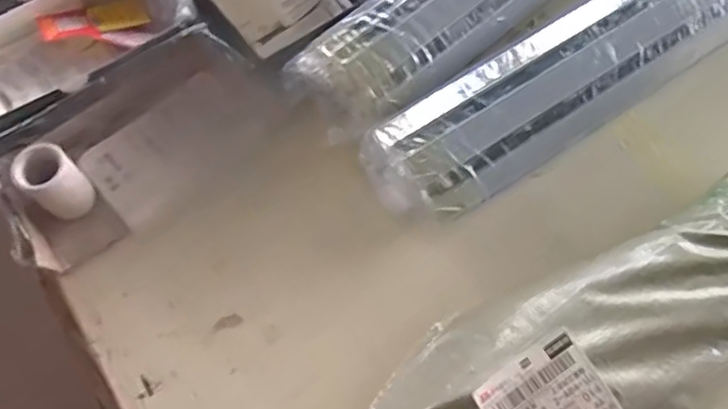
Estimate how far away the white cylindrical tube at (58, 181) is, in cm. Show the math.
Endpoints: (21, 151), (86, 216)
Real size ≈ 7.4 cm
Size in the image = sqrt((86 - 21)^2 + (216 - 151)^2) = 92 px
Focal length ≈ 640 px
Distance from the camera = focal length * real size / size in the image = 640 * 7.4 / 92 = 51.5 cm
